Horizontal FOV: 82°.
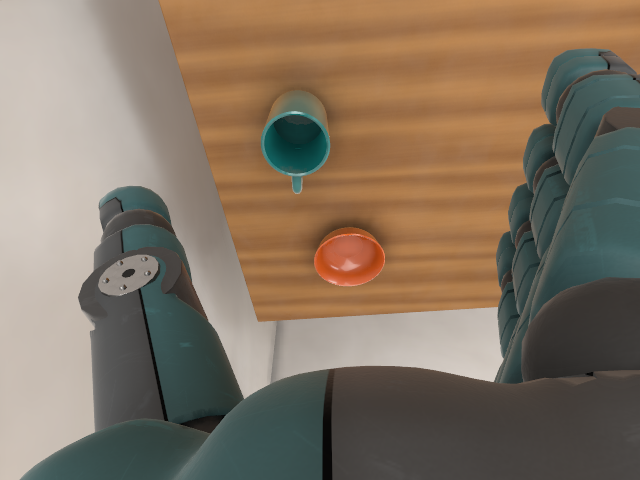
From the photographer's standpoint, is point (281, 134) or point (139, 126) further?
point (139, 126)

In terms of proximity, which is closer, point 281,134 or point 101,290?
point 101,290

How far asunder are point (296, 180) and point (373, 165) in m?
0.12

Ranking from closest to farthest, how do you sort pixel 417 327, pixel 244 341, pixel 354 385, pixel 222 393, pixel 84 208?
1. pixel 354 385
2. pixel 222 393
3. pixel 84 208
4. pixel 244 341
5. pixel 417 327

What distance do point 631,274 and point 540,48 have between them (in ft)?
1.42

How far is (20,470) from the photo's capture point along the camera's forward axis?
273mm

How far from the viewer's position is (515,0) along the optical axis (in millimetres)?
357

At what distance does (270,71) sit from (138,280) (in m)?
0.34

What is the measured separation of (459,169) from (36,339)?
47.5cm

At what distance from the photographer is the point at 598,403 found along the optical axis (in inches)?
1.40

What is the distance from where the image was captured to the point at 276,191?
1.612ft

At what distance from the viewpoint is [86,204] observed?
36.6 centimetres

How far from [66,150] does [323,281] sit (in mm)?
384

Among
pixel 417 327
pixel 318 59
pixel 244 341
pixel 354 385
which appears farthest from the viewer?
pixel 417 327

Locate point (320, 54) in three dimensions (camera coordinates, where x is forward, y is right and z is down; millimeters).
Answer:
(386, 1, -195)

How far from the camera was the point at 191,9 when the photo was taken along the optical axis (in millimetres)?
360

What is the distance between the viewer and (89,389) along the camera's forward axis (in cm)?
35.1

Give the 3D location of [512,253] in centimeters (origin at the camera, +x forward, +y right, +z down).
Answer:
(17.8, 9.3, 0.7)

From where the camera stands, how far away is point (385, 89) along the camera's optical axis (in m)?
0.41

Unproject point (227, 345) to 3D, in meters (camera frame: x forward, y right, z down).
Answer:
(0.764, -0.192, 0.220)

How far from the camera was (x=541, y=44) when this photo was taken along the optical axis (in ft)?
1.25

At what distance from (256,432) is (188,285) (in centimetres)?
9.8

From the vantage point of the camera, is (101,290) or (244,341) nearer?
(101,290)
